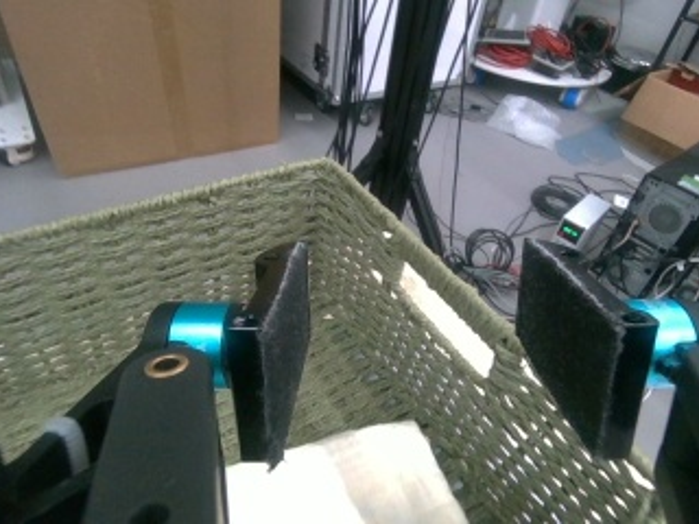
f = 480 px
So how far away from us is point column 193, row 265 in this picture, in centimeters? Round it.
30 cm.
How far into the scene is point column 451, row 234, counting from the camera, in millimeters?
1515 mm.
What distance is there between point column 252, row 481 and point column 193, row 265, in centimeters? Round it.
13 cm.
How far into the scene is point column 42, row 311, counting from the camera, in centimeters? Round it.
26 cm.
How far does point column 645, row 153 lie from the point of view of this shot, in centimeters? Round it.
211 cm.
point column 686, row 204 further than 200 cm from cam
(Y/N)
N.
